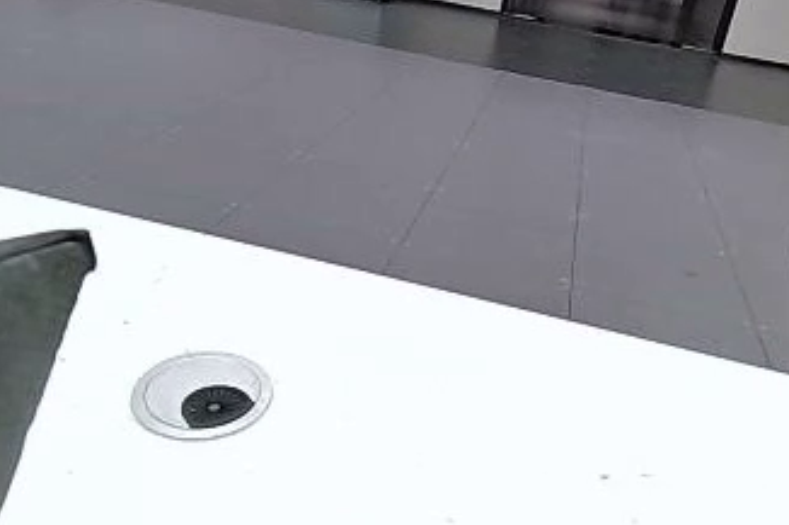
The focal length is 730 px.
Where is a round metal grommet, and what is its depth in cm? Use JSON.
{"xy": [192, 395], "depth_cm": 32.1}
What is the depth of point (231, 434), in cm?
30.5
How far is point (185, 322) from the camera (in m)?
0.369
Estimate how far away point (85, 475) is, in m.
0.272
